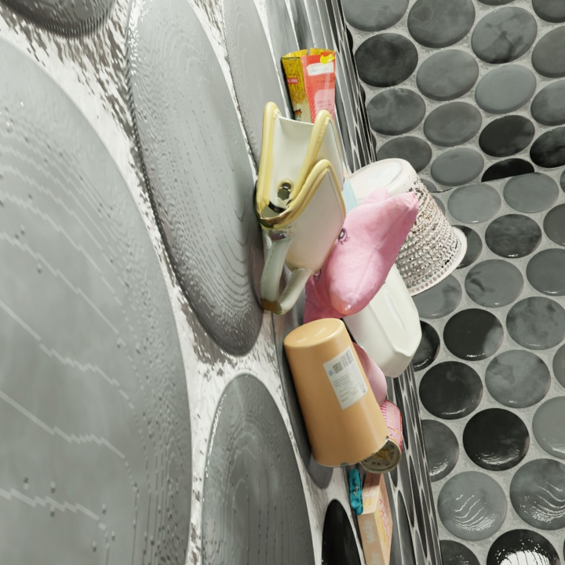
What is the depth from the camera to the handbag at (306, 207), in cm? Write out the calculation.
Opposite edges: (275, 104), (275, 314)
True span across the view ≈ 19.1 cm
Apparent span = 314 - 104 = 210 px
Focal length ≈ 720 px
Distance from the camera = focal length * true span / apparent span = 720 * 19.1 / 210 = 65.5 cm
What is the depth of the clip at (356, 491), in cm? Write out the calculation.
Opposite edges: (354, 467), (357, 515)
True span across the view ≈ 5.9 cm
Apparent span = sqrt((357 - 354)^2 + (515 - 467)^2) = 48 px
Distance from the camera = focal length * true span / apparent span = 720 * 5.9 / 48 = 88.5 cm
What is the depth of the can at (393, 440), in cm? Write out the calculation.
Opposite edges: (395, 404), (371, 473)
True span across the view ≈ 10.0 cm
Apparent span = sqrt((395 - 371)^2 + (473 - 404)^2) = 73 px
Distance from the camera = focal length * true span / apparent span = 720 * 10.0 / 73 = 98.6 cm
